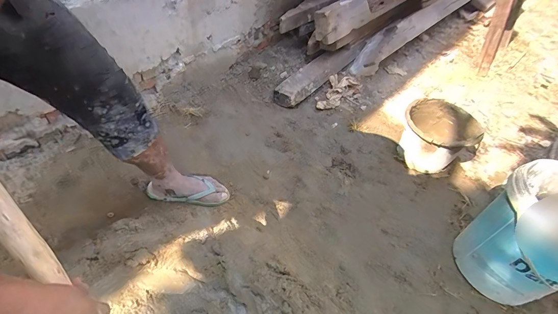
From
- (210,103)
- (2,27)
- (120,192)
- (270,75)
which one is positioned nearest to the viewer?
(2,27)

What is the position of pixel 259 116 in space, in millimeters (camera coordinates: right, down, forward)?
(-96, -196, 1498)

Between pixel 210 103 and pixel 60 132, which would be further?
pixel 210 103

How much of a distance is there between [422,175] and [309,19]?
1.107m

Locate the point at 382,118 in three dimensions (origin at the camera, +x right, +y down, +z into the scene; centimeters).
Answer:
(54.1, -20.1, 159.3)

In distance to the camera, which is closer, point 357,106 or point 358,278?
point 358,278

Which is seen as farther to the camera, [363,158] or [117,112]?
[363,158]

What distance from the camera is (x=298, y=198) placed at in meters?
1.174

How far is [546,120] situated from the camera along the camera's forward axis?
1650mm

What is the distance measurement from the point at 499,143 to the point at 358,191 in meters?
0.867

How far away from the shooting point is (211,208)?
3.478 ft

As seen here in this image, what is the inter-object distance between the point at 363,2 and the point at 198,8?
936 mm

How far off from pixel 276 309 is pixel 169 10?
3.764 ft

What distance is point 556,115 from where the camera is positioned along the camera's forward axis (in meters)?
1.656

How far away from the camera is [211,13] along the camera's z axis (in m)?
1.398

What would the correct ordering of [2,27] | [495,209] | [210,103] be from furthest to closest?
[210,103] → [495,209] → [2,27]

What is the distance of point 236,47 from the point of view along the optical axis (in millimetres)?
1660

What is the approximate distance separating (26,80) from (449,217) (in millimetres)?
1327

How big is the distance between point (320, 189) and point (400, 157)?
430mm

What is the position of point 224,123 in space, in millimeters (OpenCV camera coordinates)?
(-259, -160, 1441)

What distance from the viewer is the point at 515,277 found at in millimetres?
862

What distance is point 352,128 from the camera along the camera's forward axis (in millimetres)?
1472

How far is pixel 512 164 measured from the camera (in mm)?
1396
